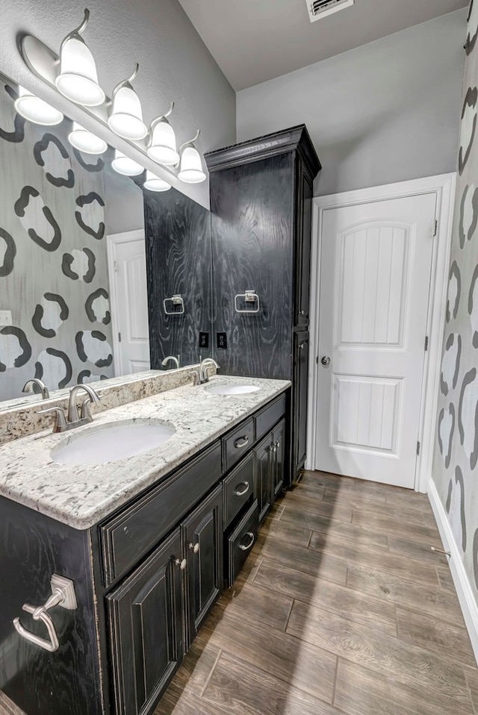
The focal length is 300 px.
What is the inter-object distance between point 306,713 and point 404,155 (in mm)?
2799

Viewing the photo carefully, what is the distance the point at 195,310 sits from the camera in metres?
2.02

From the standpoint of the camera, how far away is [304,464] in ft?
8.06

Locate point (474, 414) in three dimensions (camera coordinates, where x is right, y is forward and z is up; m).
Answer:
(1.02, 1.28, -0.25)

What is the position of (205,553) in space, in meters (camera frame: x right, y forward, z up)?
(-0.12, 1.07, -0.71)

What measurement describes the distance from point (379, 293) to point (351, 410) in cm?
89

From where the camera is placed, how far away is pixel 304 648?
3.67 feet

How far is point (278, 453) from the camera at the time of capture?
6.14 ft

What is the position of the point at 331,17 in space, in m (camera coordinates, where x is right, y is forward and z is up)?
(0.56, 1.80, 2.06)

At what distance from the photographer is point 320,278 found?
226 cm

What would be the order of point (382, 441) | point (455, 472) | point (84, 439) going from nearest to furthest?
1. point (84, 439)
2. point (455, 472)
3. point (382, 441)

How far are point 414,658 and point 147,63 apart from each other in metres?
2.85

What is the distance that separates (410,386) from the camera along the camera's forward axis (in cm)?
210

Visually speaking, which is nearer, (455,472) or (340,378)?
(455,472)

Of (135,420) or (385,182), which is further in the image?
(385,182)

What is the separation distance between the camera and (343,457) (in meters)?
2.34

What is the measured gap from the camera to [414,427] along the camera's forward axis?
6.93 ft

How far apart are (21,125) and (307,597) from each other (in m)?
2.13

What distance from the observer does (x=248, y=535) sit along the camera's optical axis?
1424 mm

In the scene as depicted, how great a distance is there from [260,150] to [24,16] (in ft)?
4.02

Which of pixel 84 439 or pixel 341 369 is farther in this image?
pixel 341 369

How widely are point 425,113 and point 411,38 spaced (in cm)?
47

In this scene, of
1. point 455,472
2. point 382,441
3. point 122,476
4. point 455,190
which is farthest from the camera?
point 382,441
